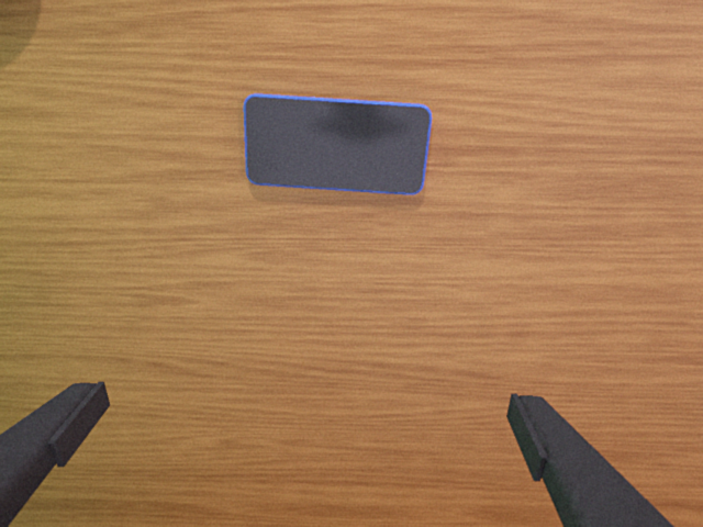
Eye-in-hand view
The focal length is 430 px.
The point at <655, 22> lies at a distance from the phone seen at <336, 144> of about ten inches.
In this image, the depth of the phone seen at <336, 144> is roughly fourteen inches.
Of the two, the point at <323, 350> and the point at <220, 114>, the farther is the point at <323, 350>.
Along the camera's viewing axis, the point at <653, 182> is fifteen inches out.
